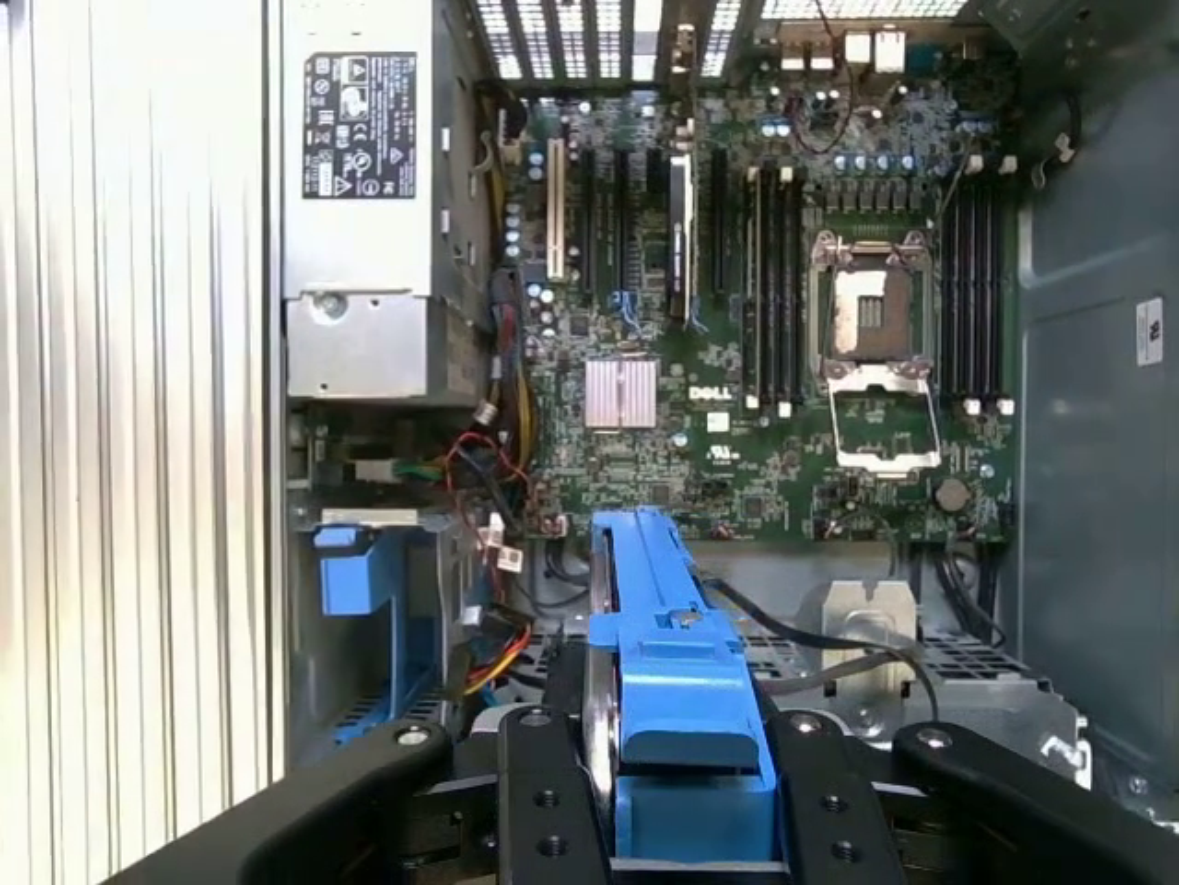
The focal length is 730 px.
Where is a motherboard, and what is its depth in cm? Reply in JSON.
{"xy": [767, 268], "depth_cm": 45.9}
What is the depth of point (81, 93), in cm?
33.6
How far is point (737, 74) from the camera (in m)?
0.455
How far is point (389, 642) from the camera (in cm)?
45.2
